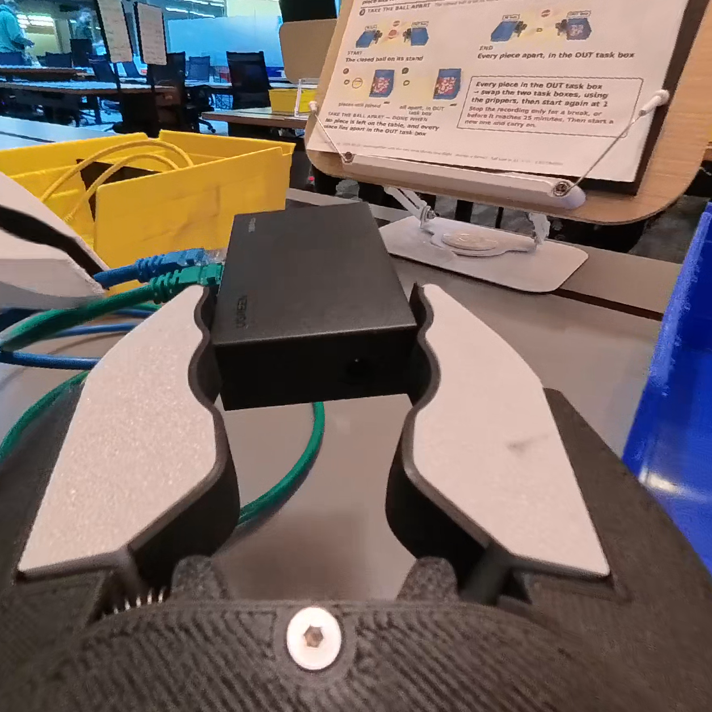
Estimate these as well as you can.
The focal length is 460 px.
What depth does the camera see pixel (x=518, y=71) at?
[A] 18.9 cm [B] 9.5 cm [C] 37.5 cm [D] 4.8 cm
C

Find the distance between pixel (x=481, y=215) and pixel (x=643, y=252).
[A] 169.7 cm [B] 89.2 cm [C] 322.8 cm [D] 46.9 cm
B

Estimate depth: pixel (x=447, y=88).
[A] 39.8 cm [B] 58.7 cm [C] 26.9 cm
A

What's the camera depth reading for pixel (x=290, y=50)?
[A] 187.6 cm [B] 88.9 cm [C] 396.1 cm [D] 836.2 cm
A

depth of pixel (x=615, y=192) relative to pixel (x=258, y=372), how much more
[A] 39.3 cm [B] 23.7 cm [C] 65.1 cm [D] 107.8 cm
B

